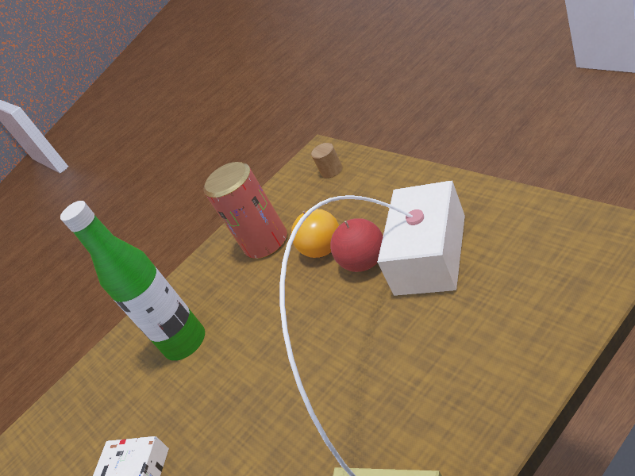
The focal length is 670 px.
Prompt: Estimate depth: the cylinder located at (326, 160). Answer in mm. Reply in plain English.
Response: About 952 millimeters.

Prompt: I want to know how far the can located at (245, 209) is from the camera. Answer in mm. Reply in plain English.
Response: That's 845 millimeters.

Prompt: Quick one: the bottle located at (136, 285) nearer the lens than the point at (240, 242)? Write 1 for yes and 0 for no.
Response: 1

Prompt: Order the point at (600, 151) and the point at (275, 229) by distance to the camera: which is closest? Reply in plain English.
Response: It looks like the point at (275, 229) is nearer.

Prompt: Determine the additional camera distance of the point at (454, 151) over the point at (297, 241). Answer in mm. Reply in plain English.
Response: Depth difference is 1113 millimeters.

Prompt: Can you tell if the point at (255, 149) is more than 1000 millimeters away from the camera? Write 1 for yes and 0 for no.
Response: 1

